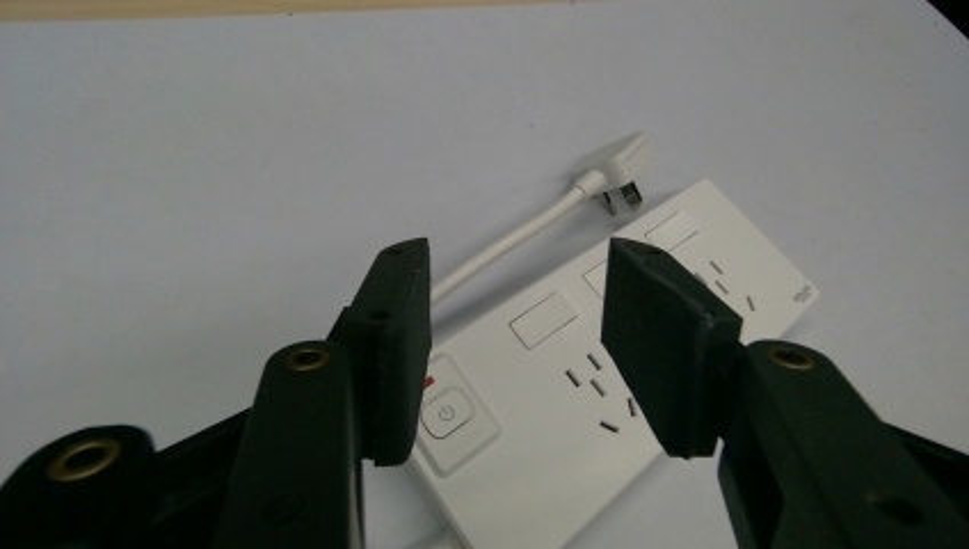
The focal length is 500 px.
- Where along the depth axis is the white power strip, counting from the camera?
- approx. 18.8cm
